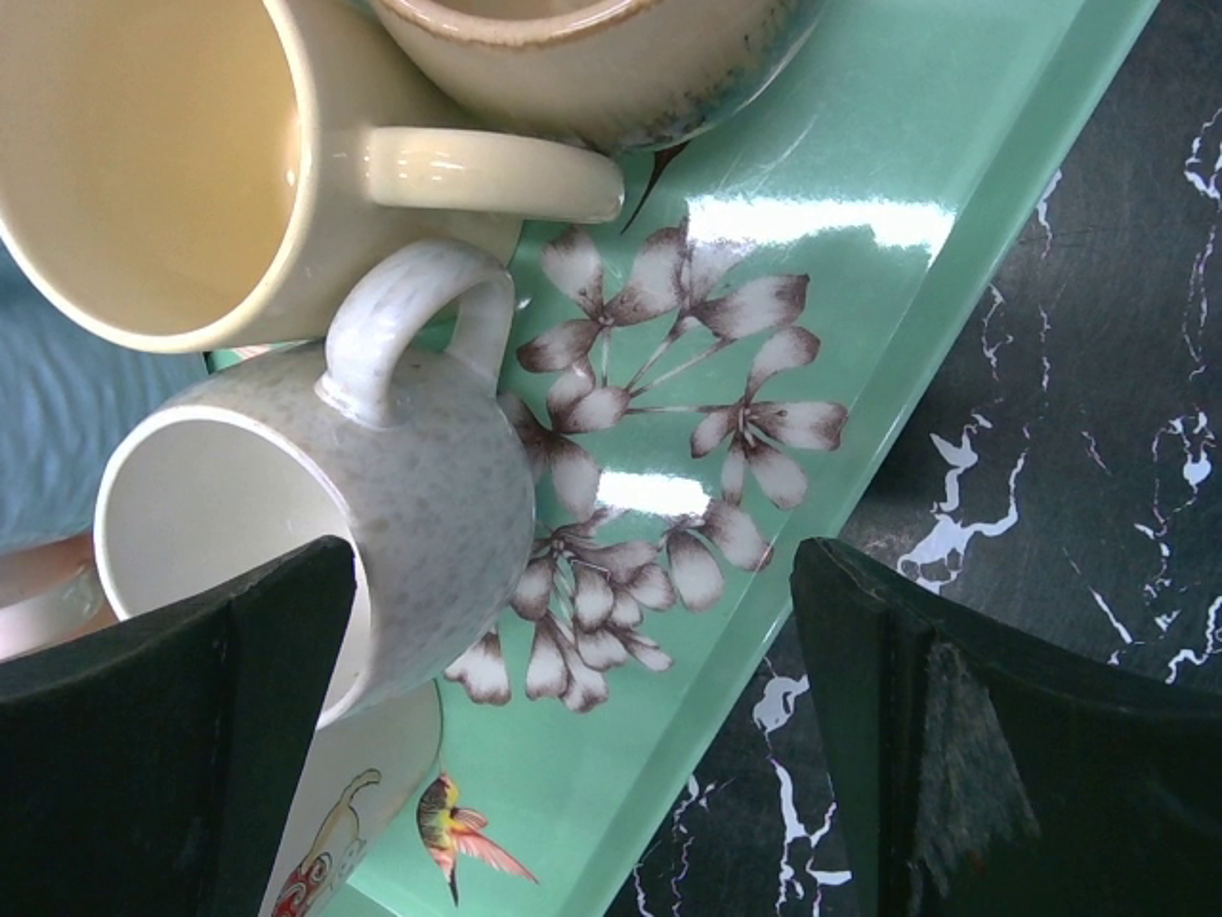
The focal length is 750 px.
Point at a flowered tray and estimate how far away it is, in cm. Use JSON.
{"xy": [722, 358], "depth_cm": 21.1}
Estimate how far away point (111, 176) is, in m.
0.170
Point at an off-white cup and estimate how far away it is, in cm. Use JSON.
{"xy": [214, 161], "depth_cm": 19.7}
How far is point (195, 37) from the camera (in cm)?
17.1
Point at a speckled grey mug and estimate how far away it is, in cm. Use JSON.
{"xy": [363, 438], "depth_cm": 15.9}
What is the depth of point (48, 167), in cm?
15.8
